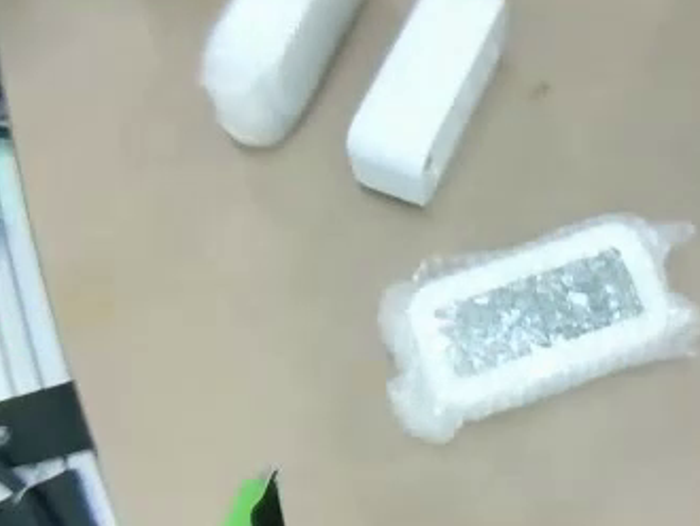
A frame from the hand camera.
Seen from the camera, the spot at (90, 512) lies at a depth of 586 mm.
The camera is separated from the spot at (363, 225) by 484 mm.
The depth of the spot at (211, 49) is 454 mm.
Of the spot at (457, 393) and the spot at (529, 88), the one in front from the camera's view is the spot at (457, 393).
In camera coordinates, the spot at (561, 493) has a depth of 414 mm.
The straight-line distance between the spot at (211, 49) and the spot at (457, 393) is 250 mm.
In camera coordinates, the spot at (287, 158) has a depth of 507 mm.
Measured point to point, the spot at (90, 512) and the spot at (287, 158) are 331 mm apart.
